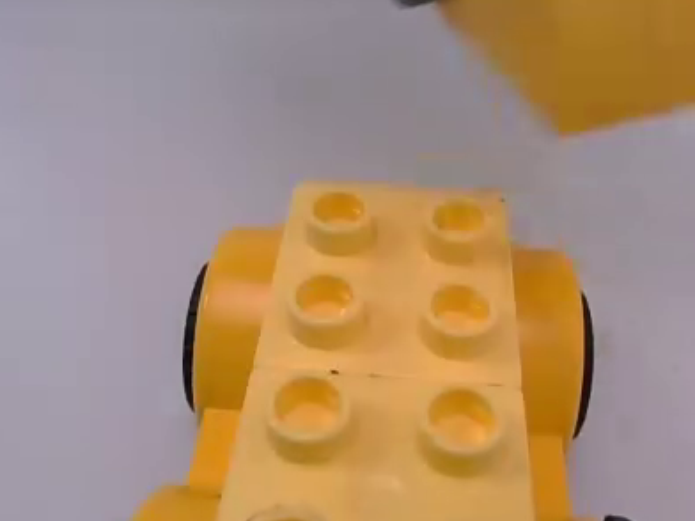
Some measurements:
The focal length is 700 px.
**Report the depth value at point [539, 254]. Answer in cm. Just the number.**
11.2

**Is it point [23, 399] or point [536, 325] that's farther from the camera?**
point [23, 399]

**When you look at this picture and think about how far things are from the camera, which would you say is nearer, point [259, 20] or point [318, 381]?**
point [318, 381]

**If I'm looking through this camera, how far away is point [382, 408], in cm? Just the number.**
8.0

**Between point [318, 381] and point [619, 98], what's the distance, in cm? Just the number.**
5.2

